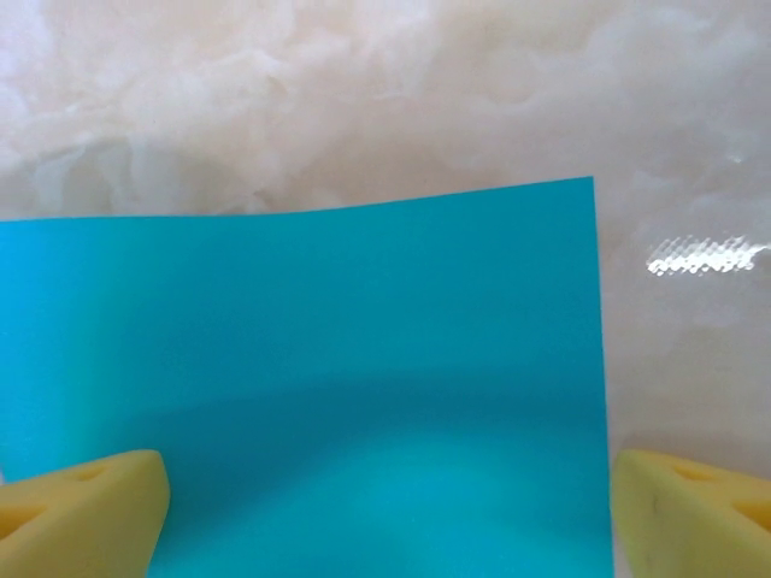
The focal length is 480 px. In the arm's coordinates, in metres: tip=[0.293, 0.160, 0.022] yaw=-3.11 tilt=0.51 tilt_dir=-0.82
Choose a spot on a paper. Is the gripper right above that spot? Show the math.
Paper: pixel (365, 390)
Going straight down, the gripper lands at: (397, 462)
Offset right in the image ≈ -0.007 m
Offset up in the image ≈ 0.014 m
Image right, in the arm's axes = (cos(yaw), sin(yaw)) = (cos(-3.11), sin(-3.11)) = (-1.000, -0.032)
Image up, in the arm's axes = (-sin(yaw), cos(yaw)) = (0.032, -1.000)
Move = offset right × image right + offset up × image up = -0.007 × (-1.000, -0.032) + 0.014 × (0.032, -1.000) = (0.007, -0.014) m
Goal = tip + move = (0.293, 0.160) + (0.007, -0.014) = (0.300, 0.146) m
Distance to move = √(0.007² + (-0.014)²) = 0.016 m
Lined up (within 0.02 m)? 0.016 < 0.02, so yes
